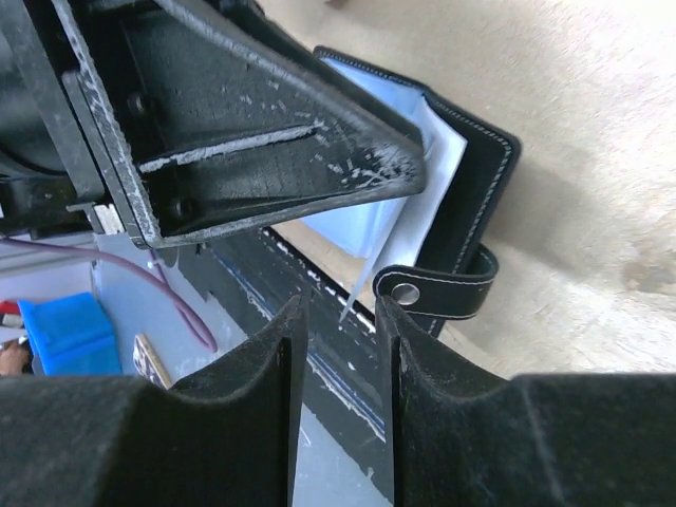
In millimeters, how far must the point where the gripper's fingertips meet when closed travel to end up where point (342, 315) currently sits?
131

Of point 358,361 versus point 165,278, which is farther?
point 165,278

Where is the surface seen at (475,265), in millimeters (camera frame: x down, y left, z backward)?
(3, -55, -174)

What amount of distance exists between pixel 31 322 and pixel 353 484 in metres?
0.67

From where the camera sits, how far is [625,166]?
14.8 centimetres

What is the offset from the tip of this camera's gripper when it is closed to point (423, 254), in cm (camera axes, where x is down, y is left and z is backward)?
(-1.8, -3.5, -3.2)

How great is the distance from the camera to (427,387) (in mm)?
69

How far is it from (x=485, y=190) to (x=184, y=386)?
0.13m

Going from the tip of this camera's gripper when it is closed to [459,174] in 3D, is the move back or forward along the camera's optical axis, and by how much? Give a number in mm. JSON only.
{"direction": "forward", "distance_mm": 20}

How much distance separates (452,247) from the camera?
171 mm

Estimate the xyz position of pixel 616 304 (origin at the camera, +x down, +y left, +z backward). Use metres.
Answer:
(0.018, -0.107, -0.161)

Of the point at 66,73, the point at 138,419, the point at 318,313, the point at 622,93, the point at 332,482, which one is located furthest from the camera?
the point at 332,482

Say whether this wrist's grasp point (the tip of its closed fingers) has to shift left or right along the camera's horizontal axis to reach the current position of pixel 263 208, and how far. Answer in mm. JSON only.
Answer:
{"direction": "left", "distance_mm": 23}

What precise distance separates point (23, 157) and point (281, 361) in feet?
0.39

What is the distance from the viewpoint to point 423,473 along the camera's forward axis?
6.7 centimetres

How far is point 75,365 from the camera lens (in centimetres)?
70.2

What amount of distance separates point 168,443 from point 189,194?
0.10 m

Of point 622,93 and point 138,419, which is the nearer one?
point 138,419

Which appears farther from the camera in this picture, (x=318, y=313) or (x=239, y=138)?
(x=318, y=313)

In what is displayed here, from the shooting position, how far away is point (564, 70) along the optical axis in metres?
0.15

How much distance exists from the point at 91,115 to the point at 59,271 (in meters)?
0.87

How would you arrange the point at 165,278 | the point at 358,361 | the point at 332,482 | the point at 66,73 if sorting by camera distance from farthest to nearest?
the point at 165,278 → the point at 332,482 → the point at 358,361 → the point at 66,73

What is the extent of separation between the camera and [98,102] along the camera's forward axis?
10.4cm

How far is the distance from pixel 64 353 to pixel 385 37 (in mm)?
728

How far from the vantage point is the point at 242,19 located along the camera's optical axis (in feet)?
0.47

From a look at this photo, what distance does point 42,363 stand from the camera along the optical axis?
2.175 feet

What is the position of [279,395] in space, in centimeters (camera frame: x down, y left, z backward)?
(2.7, 1.3, -8.1)
